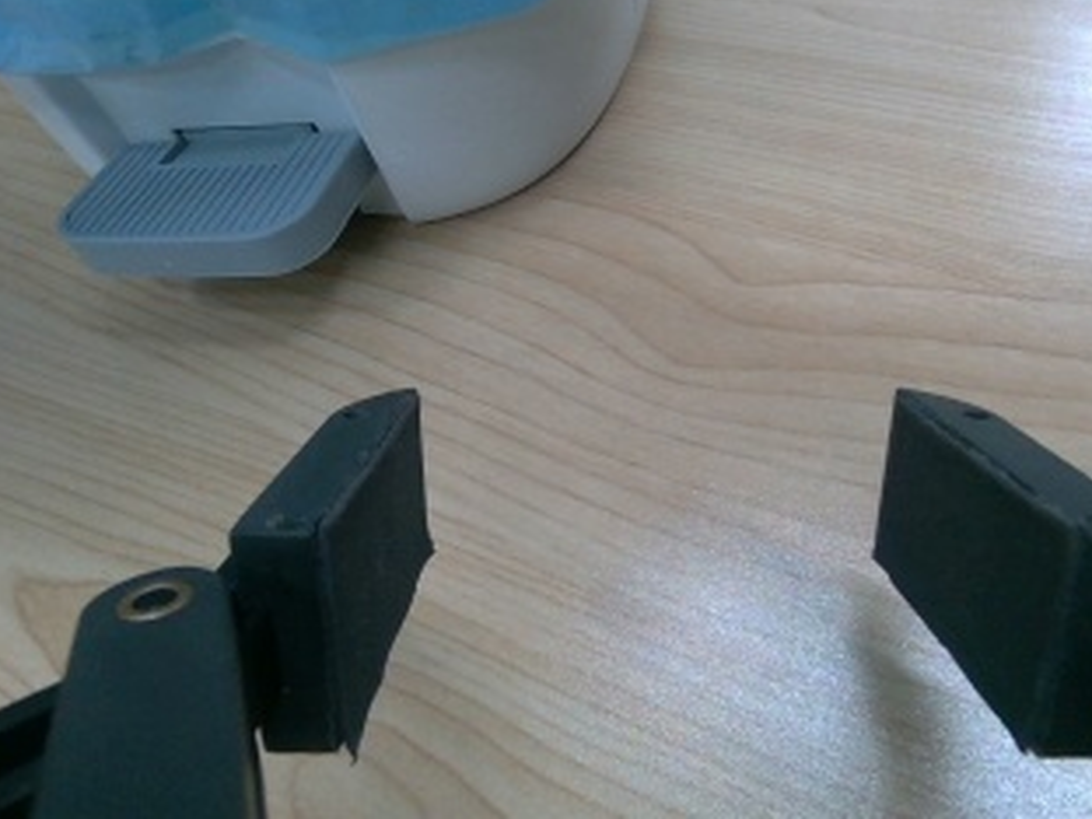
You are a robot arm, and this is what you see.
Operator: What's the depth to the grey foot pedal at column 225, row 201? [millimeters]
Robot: 164 millimeters
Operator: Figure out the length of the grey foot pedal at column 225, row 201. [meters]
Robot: 0.067 meters
